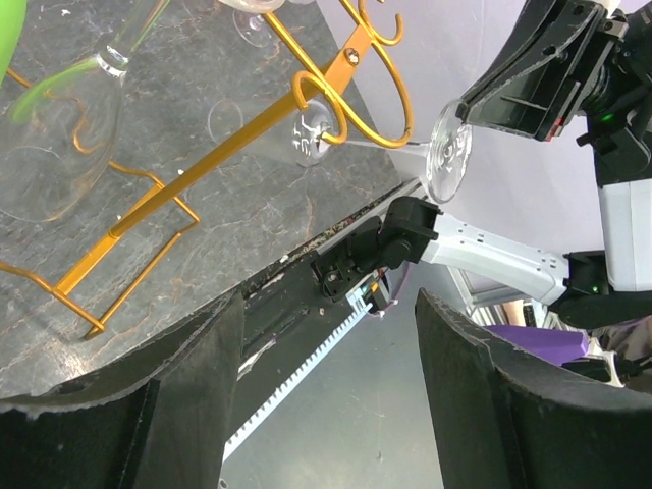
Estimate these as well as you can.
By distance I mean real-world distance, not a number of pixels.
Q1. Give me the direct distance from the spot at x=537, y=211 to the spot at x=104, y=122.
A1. About 79.5 cm.

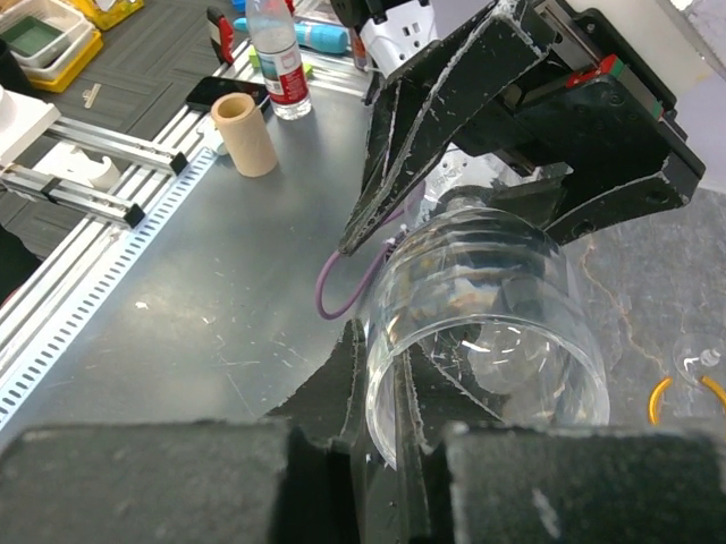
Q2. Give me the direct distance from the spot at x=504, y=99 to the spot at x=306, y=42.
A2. About 78.8 cm.

